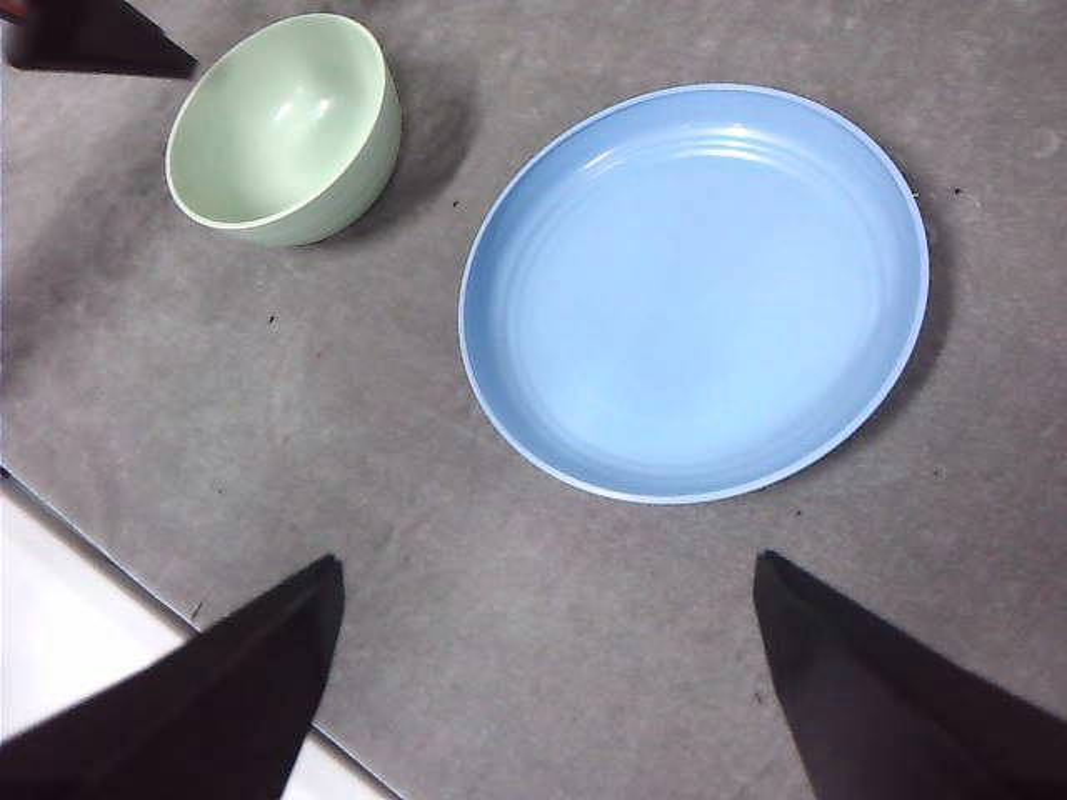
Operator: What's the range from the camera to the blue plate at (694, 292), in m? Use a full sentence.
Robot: From the viewpoint of this photo, the blue plate at (694, 292) is 0.34 metres away.
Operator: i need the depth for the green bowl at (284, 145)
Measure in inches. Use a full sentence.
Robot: Seen from the camera, the green bowl at (284, 145) lies at a depth of 18 inches.
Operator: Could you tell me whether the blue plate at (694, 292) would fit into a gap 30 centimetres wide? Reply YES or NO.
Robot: YES.
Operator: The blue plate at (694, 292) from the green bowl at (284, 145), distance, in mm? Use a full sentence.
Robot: The straight-line distance between the blue plate at (694, 292) and the green bowl at (284, 145) is 276 millimetres.
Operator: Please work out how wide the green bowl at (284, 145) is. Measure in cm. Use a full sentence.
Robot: The breadth of the green bowl at (284, 145) is about 13 centimetres.
